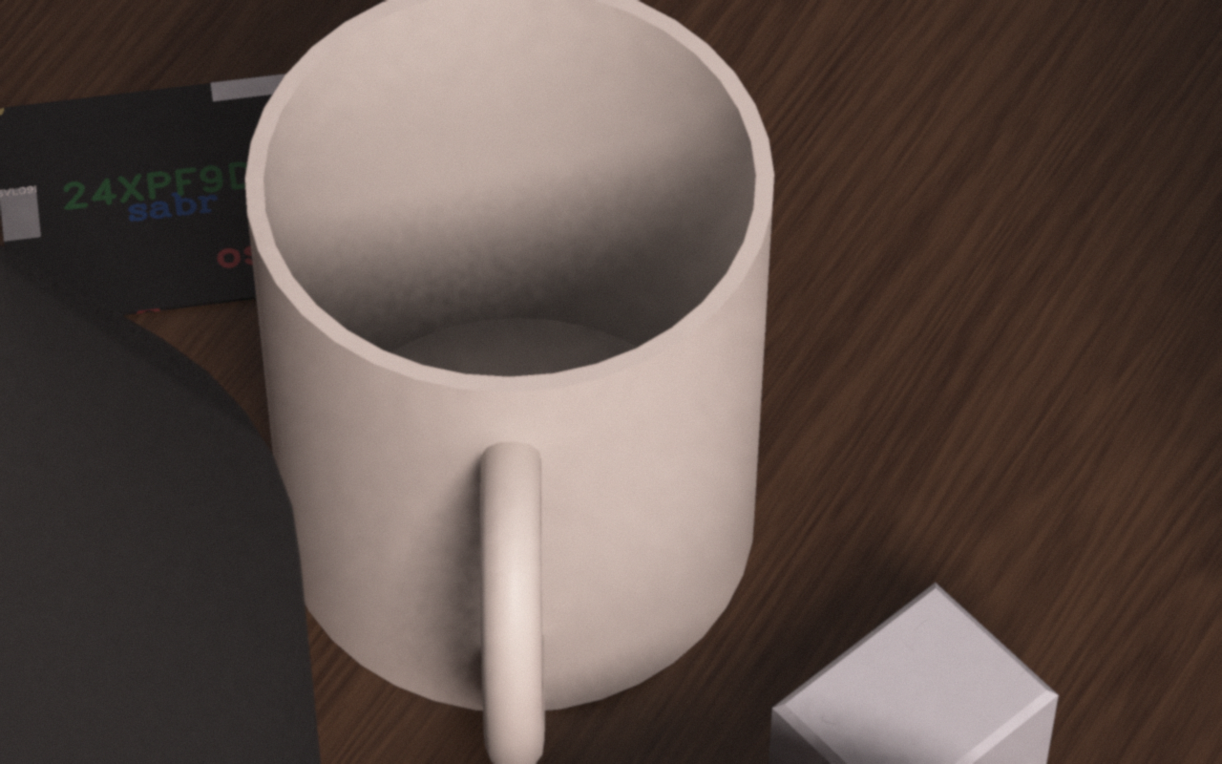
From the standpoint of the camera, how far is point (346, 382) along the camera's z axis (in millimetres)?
691

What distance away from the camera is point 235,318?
0.809m

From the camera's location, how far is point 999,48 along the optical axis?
84.9cm

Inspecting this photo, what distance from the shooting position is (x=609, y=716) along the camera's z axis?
2.489 ft

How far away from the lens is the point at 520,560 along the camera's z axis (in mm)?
678

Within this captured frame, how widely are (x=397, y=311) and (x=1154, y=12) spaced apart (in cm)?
17.4

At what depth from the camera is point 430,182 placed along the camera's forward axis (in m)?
0.766

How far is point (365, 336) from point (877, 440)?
0.098 meters

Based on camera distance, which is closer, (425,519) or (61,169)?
(425,519)

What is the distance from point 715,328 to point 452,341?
0.394 feet

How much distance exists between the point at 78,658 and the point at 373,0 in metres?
0.404

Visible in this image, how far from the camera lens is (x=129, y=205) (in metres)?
0.824

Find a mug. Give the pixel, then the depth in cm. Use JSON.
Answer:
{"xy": [511, 263], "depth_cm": 79.1}

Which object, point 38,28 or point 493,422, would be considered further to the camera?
point 38,28

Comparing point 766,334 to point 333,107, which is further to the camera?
point 766,334

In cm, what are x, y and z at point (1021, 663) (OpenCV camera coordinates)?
(7.1, 4.9, 73.4)

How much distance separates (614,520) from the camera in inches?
28.16

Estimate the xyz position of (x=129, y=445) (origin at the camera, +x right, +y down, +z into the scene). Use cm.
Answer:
(-5.4, 0.7, 47.1)
